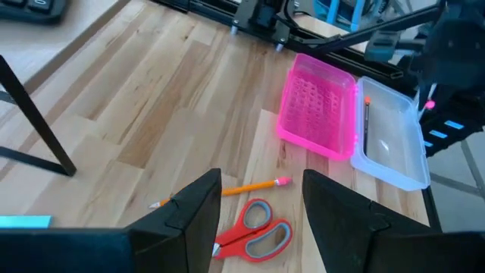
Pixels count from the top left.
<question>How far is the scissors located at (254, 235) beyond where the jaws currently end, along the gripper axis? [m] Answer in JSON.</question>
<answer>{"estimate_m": 0.153}</answer>
